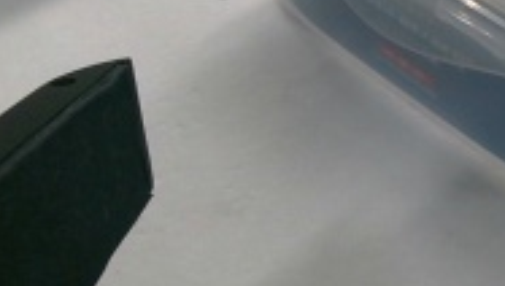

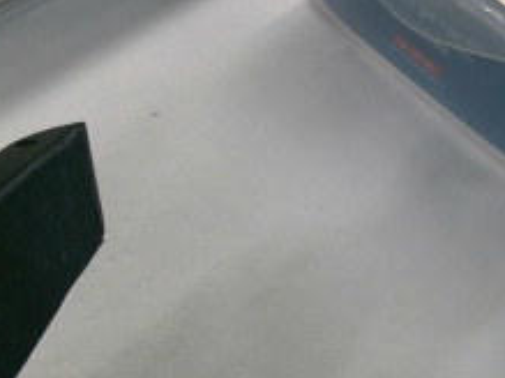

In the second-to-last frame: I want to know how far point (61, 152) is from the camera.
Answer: Point (61, 152) sits about 81 mm away.
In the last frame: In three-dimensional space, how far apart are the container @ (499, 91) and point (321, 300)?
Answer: I'd say 76 mm.
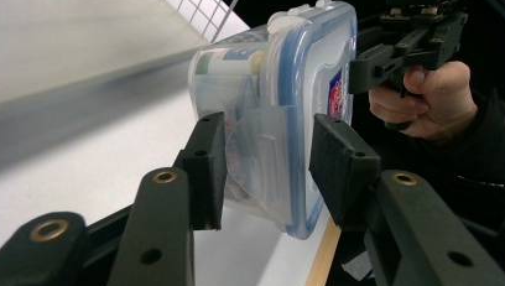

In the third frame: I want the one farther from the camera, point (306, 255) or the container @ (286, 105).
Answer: Point (306, 255).
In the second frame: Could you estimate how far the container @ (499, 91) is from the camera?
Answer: 133 mm, roughly.
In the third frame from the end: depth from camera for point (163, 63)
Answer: 182 mm, roughly.
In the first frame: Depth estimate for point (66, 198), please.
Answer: Close to 82 mm.
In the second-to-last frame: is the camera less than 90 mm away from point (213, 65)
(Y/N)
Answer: N
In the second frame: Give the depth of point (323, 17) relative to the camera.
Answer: About 179 mm from the camera.
